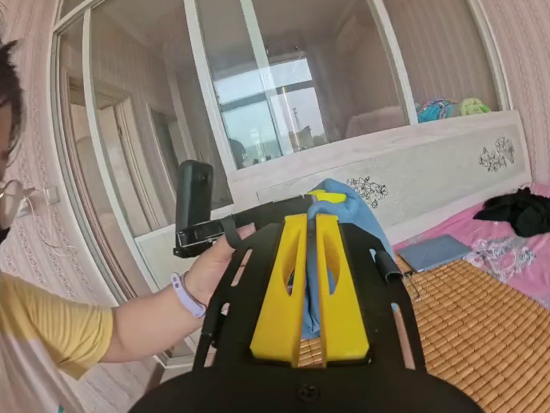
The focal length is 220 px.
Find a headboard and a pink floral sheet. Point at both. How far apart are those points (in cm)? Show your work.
Headboard: pixel (412, 179), depth ≈ 99.7 cm
Pink floral sheet: pixel (500, 246), depth ≈ 75.1 cm
Difference across the image ≈ 44.7 cm
Depth difference = 99.7 - 75.1 = 24.6 cm
Total distance = √(difference across the image² + depth difference²) = √(44.7² + 24.6²) = 51.0 cm
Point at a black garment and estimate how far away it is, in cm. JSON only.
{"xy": [498, 208], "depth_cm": 93.5}
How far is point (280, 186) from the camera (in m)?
0.939
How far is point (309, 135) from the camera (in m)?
1.014
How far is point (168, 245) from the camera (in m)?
1.063
